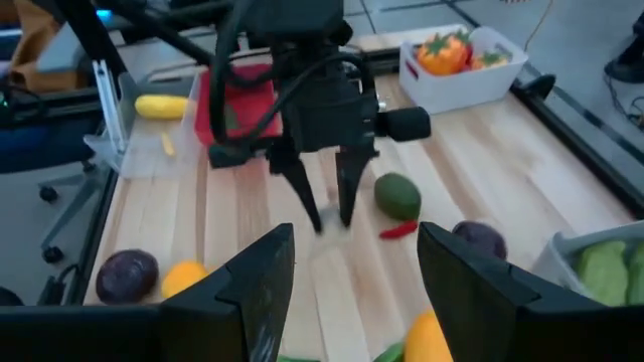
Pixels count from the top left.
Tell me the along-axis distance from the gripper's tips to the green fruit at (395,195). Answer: 30.1 cm
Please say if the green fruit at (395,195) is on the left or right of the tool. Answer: Right
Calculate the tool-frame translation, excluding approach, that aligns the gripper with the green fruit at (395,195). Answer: Right by 7.8 cm, down by 11.1 cm
